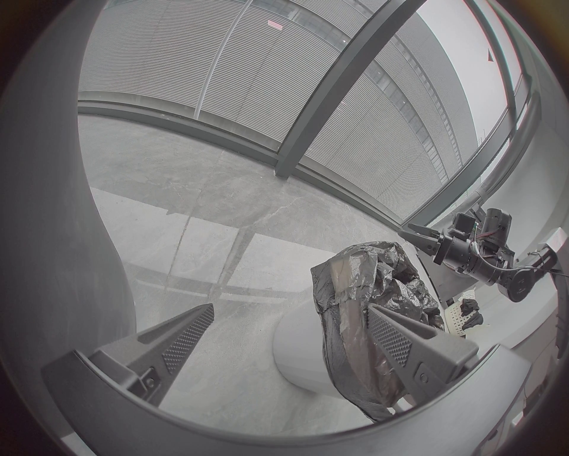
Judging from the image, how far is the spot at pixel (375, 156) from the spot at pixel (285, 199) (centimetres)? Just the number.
64
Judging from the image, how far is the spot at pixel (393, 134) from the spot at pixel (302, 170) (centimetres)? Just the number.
57
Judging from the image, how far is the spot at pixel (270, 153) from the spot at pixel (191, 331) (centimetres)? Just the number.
74
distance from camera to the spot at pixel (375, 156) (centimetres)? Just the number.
77
